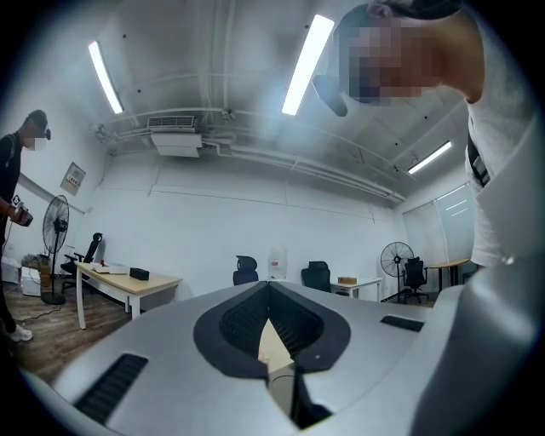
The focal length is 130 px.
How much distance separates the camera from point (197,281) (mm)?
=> About 1648 millimetres from the camera.
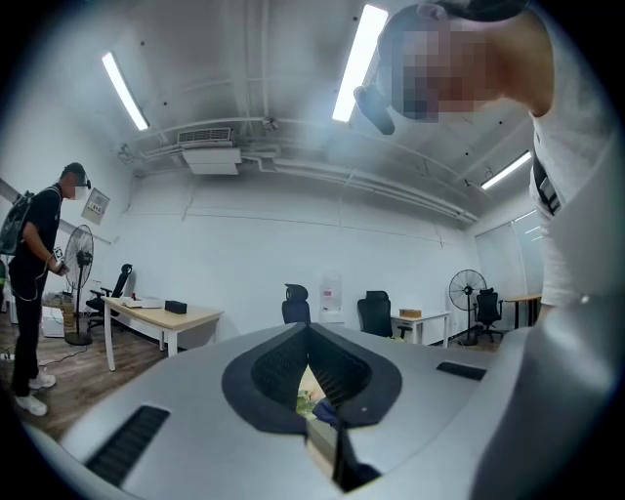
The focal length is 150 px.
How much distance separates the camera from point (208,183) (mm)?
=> About 2264 millimetres from the camera.
